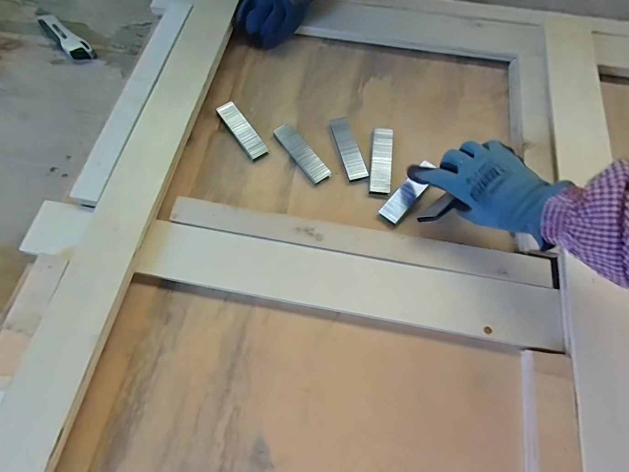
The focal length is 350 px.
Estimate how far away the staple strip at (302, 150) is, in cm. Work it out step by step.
Endpoints: (279, 126), (324, 180)
Actual size ≈ 9.9 cm
Apparent size = √((324 - 279)² + (180 - 126)²) = 70 px
Distance from the camera = focal length × actual size / apparent size = 350 × 9.9 / 70 = 49.5 cm
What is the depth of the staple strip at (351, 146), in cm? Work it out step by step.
Endpoints: (336, 118), (359, 180)
Actual size ≈ 9.3 cm
Apparent size = √((359 - 336)² + (180 - 118)²) = 66 px
Distance from the camera = focal length × actual size / apparent size = 350 × 9.3 / 66 = 49.3 cm
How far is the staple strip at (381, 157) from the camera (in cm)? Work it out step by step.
Endpoints: (383, 128), (379, 194)
Actual size ≈ 9.2 cm
Apparent size = √((383 - 379)² + (194 - 128)²) = 66 px
Distance from the camera = focal length × actual size / apparent size = 350 × 9.2 / 66 = 48.8 cm
